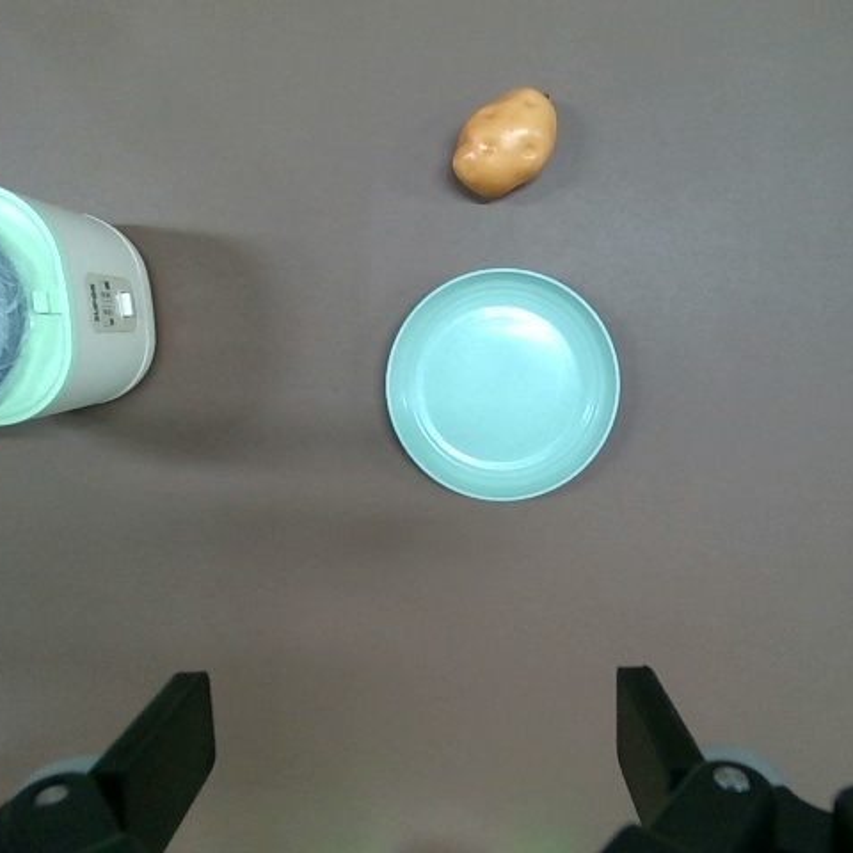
Operator: If the end effector travels 70cm straight along where it's pointed, does it stop short of the cooker at pixel [89, 347]? (yes/no)
Robot: no
Operator: teleop check: sideways distance from claw to the cooker at pixel [89, 347], in cm? No need to be exact. Use signs: + is right.
Robot: -26
